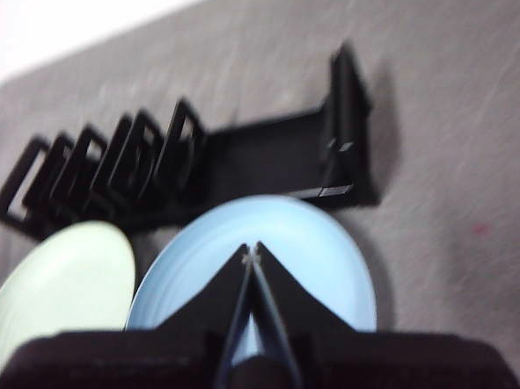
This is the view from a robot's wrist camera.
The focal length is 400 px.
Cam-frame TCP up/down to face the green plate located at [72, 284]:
Down.
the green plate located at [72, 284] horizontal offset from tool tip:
189 millimeters to the left.
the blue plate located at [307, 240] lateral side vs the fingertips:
Right.
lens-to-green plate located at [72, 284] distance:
420 millimeters.
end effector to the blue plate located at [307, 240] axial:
165 millimeters.
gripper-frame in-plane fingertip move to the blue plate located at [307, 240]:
45 millimeters to the right; 91 millimeters down.
